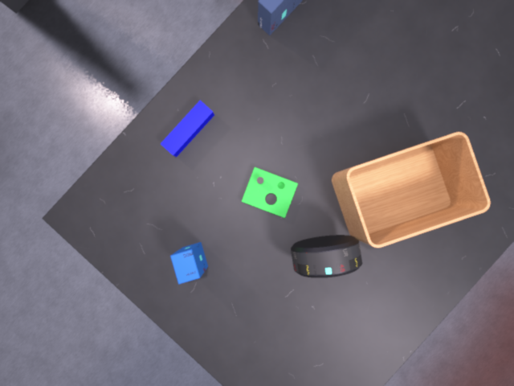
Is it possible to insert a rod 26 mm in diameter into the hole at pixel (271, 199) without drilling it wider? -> No.
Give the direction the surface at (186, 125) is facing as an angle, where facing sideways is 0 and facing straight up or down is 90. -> 90 deg.
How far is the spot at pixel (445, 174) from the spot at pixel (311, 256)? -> 231 mm.
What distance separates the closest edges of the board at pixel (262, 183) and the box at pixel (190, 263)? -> 81 mm.
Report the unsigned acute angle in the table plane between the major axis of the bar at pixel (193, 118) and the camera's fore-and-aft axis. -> 42 deg.
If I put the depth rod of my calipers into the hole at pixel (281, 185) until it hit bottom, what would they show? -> 8 mm.
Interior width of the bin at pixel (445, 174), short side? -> 93 mm.
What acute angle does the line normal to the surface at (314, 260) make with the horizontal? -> 60 deg.
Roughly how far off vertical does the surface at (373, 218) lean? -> 90 deg.
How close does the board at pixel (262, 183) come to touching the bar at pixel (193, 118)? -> 92 mm.
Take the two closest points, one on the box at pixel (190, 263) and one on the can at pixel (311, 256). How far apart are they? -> 115 mm.
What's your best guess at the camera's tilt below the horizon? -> 89 deg.
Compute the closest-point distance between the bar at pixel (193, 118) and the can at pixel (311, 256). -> 199 mm.
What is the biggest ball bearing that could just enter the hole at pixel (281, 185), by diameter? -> 10 mm.
